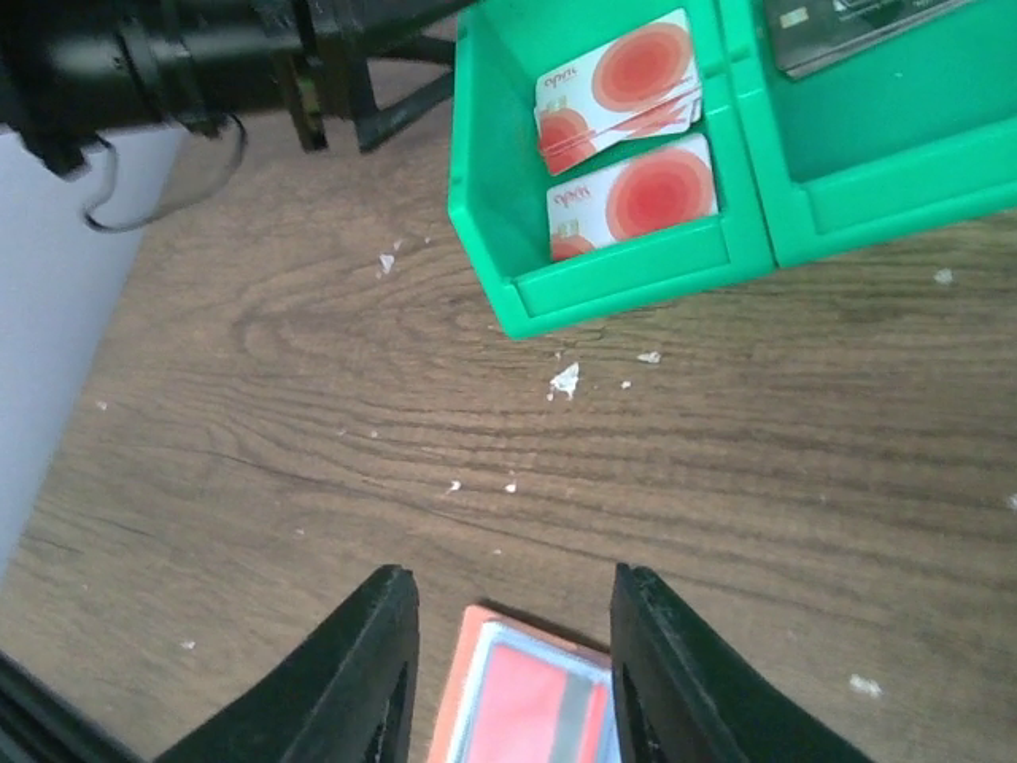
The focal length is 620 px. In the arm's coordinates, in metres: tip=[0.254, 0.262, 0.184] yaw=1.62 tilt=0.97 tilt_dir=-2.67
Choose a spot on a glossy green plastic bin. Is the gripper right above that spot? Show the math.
Glossy green plastic bin: at (912, 166)
Spot straight below the gripper: (748, 635)
Offset right in the image ~ 0.084 m
Offset up in the image ~ 0.144 m
Image right, in the arm's axes = (cos(yaw), sin(yaw)) = (cos(1.62), sin(1.62)) = (-0.049, 0.999)
Image up, in the arm's axes = (-sin(yaw), cos(yaw)) = (-0.999, -0.049)
Move = offset right * image right + offset up * image up = 0.084 * (-0.049, 0.999) + 0.144 * (-0.999, -0.049) = (-0.148, 0.077) m
Target = tip + move = (0.254, 0.262) + (-0.148, 0.077) = (0.106, 0.339) m
Length of the move = sqrt((-0.148)**2 + 0.077**2) = 0.167 m
Lined up (within 0.02 m)? 0.167 >= 0.02, so no
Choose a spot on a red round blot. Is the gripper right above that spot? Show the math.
Red round blot: at (644, 64)
Spot straight below the gripper: (748, 635)
Offset right in the image ~ -0.007 m
Offset up in the image ~ 0.273 m
Image right, in the arm's axes = (cos(yaw), sin(yaw)) = (cos(1.62), sin(1.62)) = (-0.049, 0.999)
Image up, in the arm's axes = (-sin(yaw), cos(yaw)) = (-0.999, -0.049)
Move = offset right * image right + offset up * image up = -0.007 * (-0.049, 0.999) + 0.273 * (-0.999, -0.049) = (-0.272, -0.020) m
Target = tip + move = (0.254, 0.262) + (-0.272, -0.020) = (-0.018, 0.242) m
Length of the move = sqrt((-0.272)**2 + (-0.020)**2) = 0.273 m
Lined up (within 0.02 m)? 0.273 >= 0.02, so no
